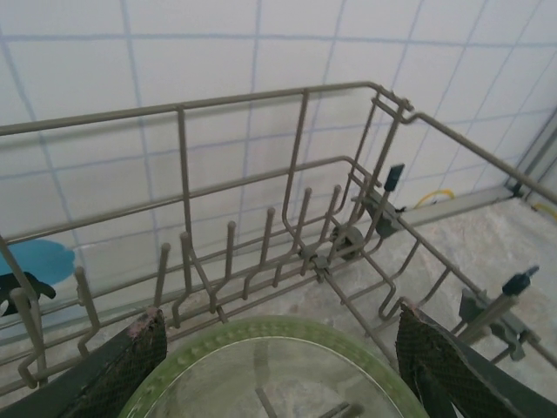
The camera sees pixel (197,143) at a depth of 0.258 m.
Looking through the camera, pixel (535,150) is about 0.474 m away.
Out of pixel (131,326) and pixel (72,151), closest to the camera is pixel (131,326).
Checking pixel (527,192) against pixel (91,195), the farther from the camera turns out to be pixel (527,192).
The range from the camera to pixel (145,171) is 0.255 m.
